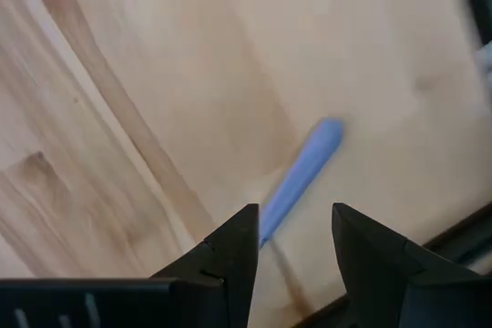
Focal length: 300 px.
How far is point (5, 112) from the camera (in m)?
0.161
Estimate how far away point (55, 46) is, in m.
0.162
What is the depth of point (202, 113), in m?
0.182
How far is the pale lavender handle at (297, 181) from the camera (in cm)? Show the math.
Real span ≈ 1.8 cm
Endpoints: (285, 173), (306, 187)
Span in pixels = √((306 - 285)² + (187 - 173)²) = 25 px
Depth = focal length · real span / span in pixels = 300 · 1.8 / 25 = 21.6 cm
